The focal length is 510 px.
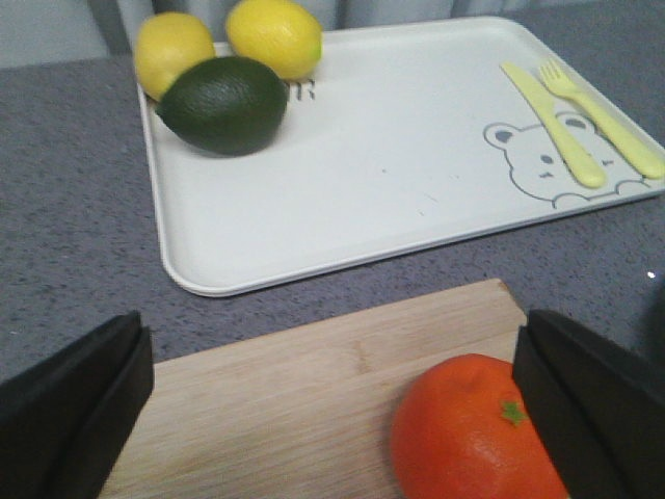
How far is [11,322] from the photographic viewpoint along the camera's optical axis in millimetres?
276

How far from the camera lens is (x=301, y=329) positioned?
0.880 ft

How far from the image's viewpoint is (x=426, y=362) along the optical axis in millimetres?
263

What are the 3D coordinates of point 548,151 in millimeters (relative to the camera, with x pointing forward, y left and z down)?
(405, -170, -59)

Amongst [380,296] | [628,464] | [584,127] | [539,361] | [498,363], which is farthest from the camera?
[584,127]

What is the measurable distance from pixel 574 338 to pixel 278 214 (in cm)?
26.7

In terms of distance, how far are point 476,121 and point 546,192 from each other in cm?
9.0

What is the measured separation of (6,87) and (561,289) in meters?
0.443

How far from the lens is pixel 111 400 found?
83 millimetres

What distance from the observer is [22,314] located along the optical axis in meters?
0.280

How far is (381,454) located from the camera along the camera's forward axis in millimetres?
232

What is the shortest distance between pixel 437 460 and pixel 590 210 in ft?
0.818

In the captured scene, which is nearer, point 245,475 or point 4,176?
point 245,475

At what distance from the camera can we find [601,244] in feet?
1.140

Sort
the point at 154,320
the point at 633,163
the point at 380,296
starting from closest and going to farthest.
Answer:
1. the point at 154,320
2. the point at 380,296
3. the point at 633,163

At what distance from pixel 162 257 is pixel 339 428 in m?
0.150

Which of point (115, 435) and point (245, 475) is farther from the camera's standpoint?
point (245, 475)

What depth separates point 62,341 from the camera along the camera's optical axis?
0.271 meters

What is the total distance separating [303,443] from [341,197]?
171 mm

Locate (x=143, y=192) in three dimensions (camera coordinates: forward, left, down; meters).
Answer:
(0.347, 0.128, -0.023)

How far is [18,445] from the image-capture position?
0.064 m

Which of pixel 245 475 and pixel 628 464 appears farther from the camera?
pixel 245 475

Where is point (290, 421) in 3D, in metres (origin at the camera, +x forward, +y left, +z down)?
(0.238, 0.020, 0.091)
